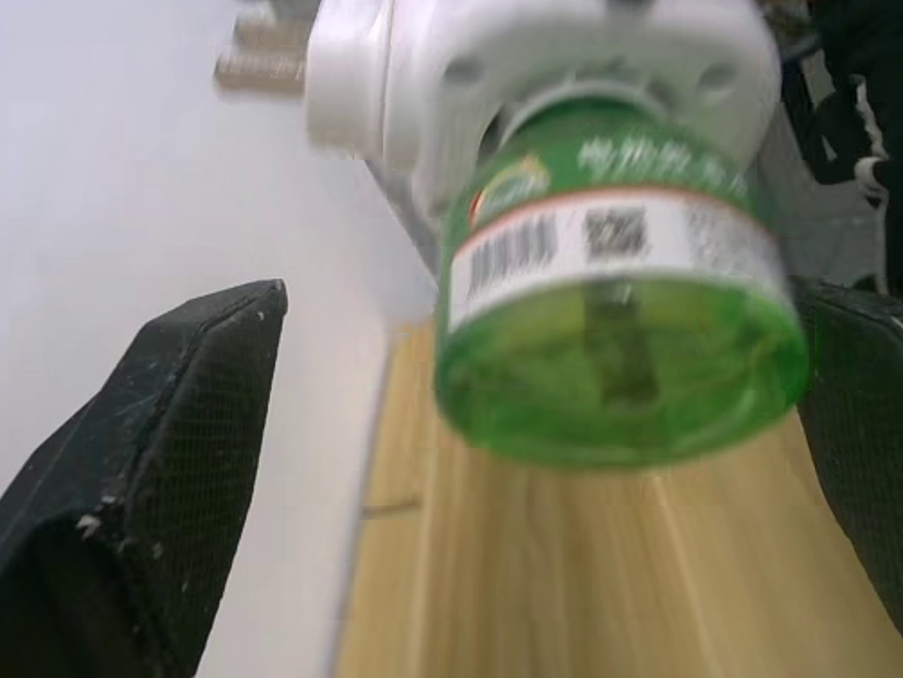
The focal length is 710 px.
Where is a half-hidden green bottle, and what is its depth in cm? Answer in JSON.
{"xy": [639, 256], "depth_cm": 7.1}
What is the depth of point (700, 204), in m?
0.077
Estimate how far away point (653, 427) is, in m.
0.086
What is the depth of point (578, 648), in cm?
31.5
